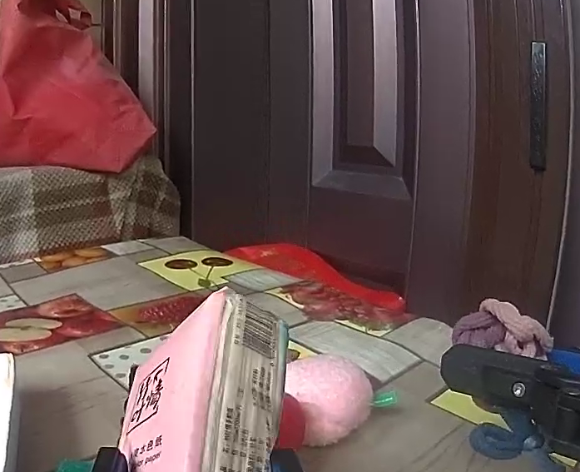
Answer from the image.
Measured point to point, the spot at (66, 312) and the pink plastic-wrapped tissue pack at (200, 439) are 41.6 centimeters apart.
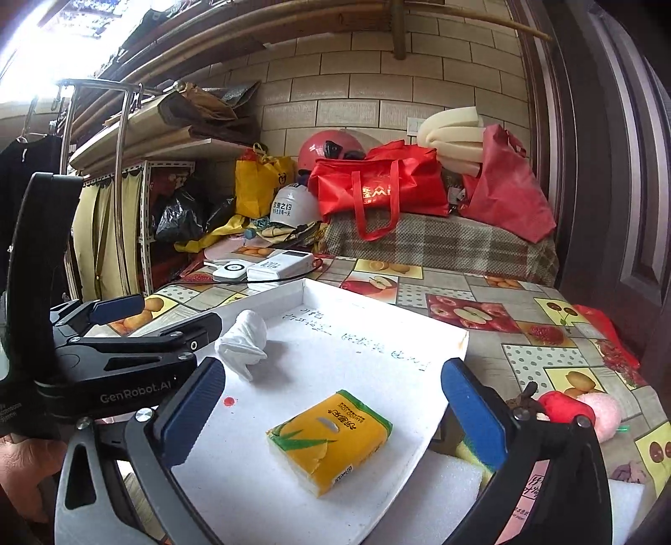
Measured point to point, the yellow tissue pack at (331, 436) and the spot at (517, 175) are 77.4 centimeters apart.
